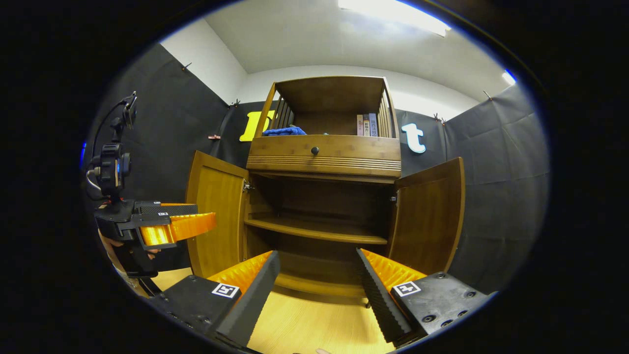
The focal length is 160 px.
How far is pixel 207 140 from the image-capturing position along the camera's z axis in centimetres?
99.5

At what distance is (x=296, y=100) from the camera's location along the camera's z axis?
0.877m

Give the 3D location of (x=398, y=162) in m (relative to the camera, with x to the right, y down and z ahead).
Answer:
(0.265, -0.065, 0.450)

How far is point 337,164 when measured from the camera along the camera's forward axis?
0.498 m

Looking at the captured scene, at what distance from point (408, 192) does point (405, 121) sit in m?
0.978

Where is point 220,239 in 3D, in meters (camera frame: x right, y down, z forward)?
(-0.315, 0.221, 0.423)

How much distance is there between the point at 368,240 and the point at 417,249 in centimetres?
19.3

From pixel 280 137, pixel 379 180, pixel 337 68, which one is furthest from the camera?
pixel 337 68

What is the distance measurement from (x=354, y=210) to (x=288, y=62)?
2.380m

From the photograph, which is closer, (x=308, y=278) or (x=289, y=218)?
(x=308, y=278)

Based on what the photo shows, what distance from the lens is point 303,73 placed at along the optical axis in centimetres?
165.4

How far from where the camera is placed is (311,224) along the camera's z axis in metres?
0.661

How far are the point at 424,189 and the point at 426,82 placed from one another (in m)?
2.238

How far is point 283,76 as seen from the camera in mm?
1700

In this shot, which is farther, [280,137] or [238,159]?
[238,159]

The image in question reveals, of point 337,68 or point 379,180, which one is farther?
point 337,68

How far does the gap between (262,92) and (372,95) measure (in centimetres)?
155.0

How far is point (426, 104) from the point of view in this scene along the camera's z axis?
120.9 cm

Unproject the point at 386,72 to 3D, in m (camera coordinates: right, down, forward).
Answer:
(0.935, -1.617, 1.458)

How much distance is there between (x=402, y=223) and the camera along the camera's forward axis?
371 millimetres

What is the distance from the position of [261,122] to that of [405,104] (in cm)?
140.8

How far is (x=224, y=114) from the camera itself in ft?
3.811

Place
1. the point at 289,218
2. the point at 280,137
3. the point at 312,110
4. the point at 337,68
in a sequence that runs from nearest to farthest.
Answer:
the point at 280,137, the point at 289,218, the point at 312,110, the point at 337,68
